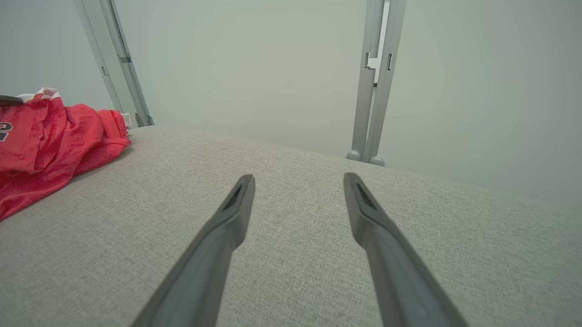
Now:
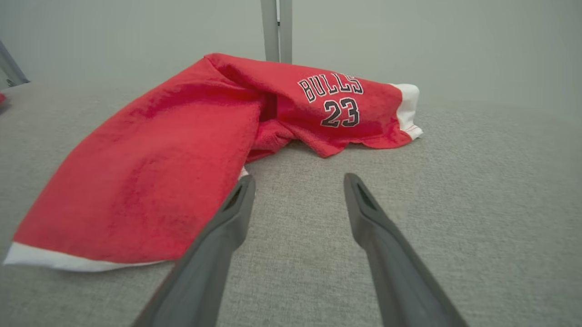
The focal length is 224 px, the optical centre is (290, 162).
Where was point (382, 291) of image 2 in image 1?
on the gripper
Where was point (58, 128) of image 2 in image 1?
[165, 187]
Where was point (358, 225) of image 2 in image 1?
on the gripper
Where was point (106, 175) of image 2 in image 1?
hidden
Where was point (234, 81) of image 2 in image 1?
hidden
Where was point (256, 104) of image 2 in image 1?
hidden
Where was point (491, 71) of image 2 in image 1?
out of view
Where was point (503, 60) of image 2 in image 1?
out of view
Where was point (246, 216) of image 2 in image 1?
on the gripper
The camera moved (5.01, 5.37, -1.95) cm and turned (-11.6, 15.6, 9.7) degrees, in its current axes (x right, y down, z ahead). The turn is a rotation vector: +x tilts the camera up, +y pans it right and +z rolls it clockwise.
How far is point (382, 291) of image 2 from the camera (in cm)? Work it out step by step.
Same point in image 1: it moves with the camera, so can't triangulate
Estimated depth ≈ 6.5 cm
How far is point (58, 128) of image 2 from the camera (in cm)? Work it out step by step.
Same point in image 1: (165, 187)
Lens distortion: too large to triangulate
Estimated depth ≈ 26.1 cm
